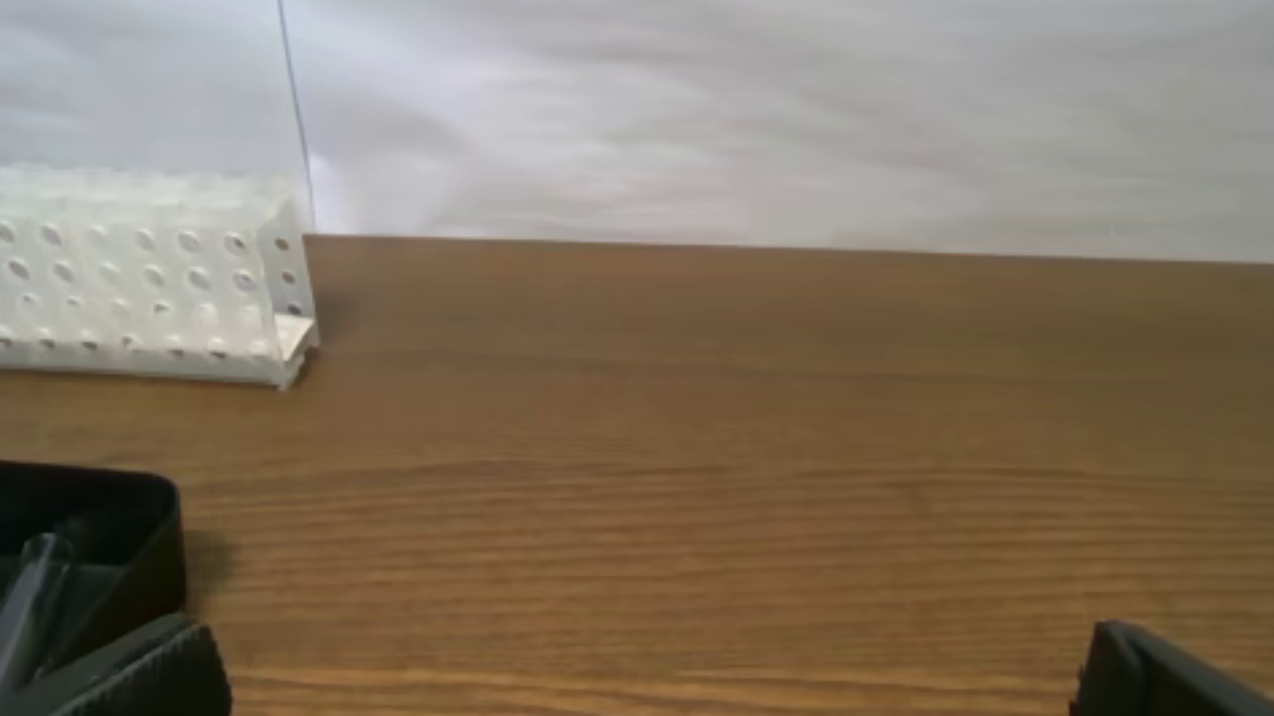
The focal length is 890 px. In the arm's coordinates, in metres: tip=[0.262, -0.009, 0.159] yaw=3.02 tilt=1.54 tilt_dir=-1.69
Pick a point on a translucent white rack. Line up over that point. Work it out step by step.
Translucent white rack: pixel (87, 270)
Where the gripper would land: below the picture
Error right in the picture ≈ -0.280 m
Error up in the picture ≈ 0.329 m
Picture right, in the arm's axes = (cos(yaw), sin(yaw)) = (cos(3.02), sin(3.02)) = (-0.993, 0.121)
Picture up, in the arm's axes = (-sin(yaw), cos(yaw)) = (-0.121, -0.993)
Move = error right × picture right + error up × picture up = -0.280 × (-0.993, 0.121) + 0.329 × (-0.121, -0.993) = (0.238, -0.361) m
Goal = tip + move = (0.262, -0.009) + (0.238, -0.361) = (0.500, -0.370) m
Length of the move = √(0.238² + (-0.361)²) = 0.432 m
Lined up to begin with (within 0.02 m)? 0.432 ≥ 0.02, so no
